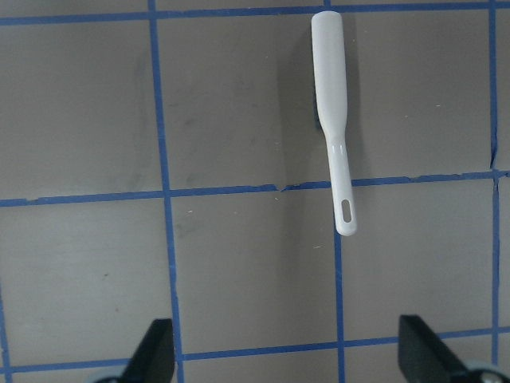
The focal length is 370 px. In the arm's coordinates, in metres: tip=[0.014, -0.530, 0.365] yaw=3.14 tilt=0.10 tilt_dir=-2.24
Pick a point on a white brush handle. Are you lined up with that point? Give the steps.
White brush handle: pixel (327, 23)
Where the gripper would land: (251, 228)
Offset right in the picture ≈ 0.095 m
Offset up in the picture ≈ 0.255 m
Picture right, in the arm's axes = (cos(yaw), sin(yaw)) = (cos(3.14), sin(3.14)) = (-1.000, 0.002)
Picture up, in the arm's axes = (-sin(yaw), cos(yaw)) = (-0.002, -1.000)
Move = offset right × picture right + offset up × picture up = 0.095 × (-1.000, 0.002) + 0.255 × (-0.002, -1.000) = (-0.096, -0.255) m
Goal = tip + move = (0.014, -0.530) + (-0.096, -0.255) = (-0.082, -0.785) m
Distance to move = √((-0.096)² + (-0.255)²) = 0.272 m
Lined up (within 0.02 m)? 0.272 ≥ 0.02, so no
